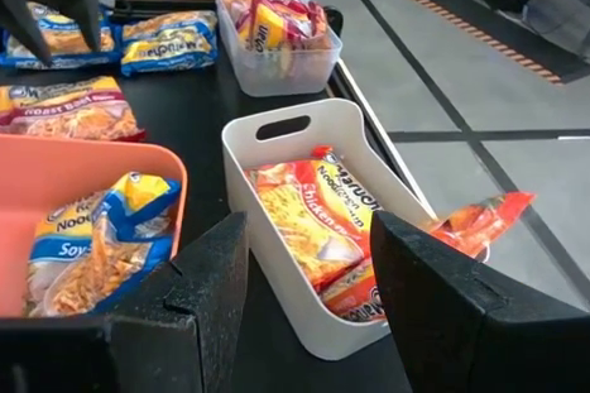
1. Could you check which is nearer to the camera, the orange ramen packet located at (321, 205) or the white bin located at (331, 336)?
Closer: the white bin
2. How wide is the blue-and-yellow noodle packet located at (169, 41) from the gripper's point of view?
Looks like 11.6 cm.
